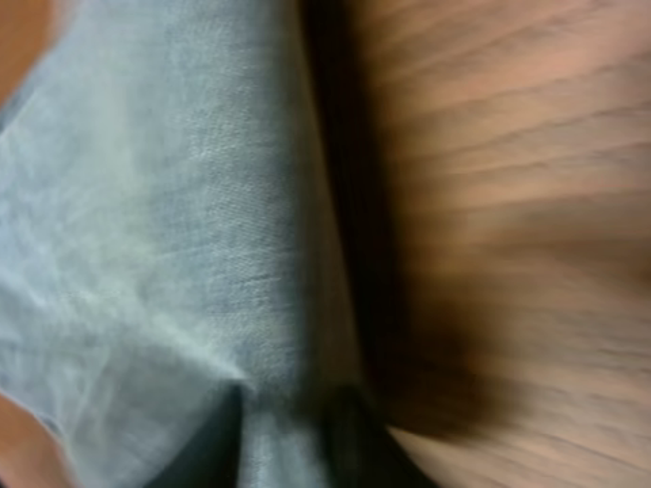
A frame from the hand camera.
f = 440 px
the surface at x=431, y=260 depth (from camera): 13 cm
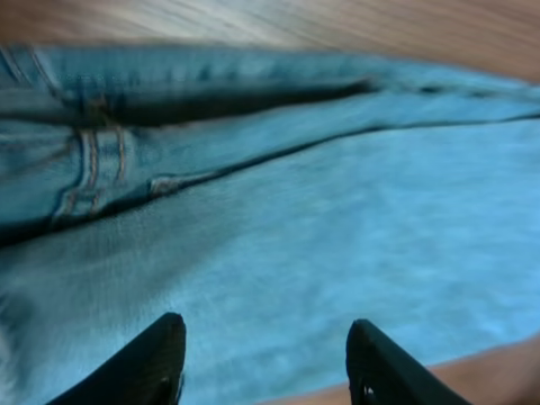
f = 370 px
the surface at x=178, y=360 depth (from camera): 9 cm
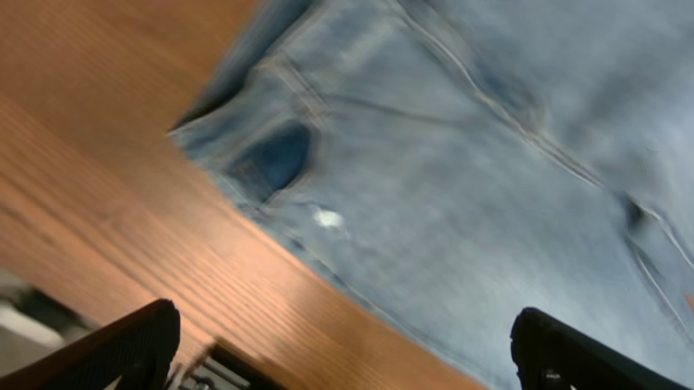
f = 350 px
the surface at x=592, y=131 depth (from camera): 30 cm
